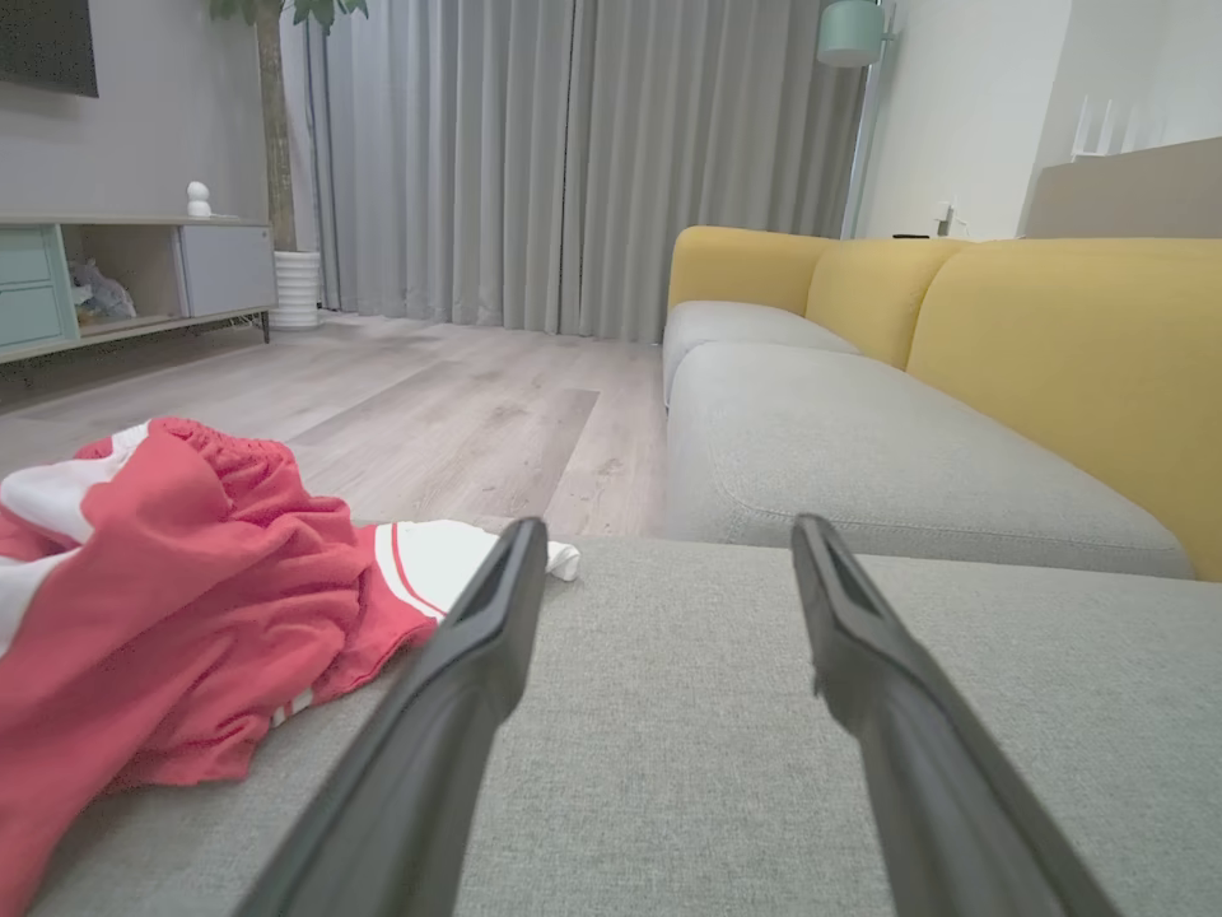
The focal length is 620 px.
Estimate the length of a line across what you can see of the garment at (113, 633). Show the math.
Real size ≈ 12.9 cm
Edges: (15, 472), (203, 780)
Apparent size = sqrt((203 - 15)^2 + (780 - 472)^2) = 361 px
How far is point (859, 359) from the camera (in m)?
1.51
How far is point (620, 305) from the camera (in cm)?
362.1
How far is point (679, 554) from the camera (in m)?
0.45
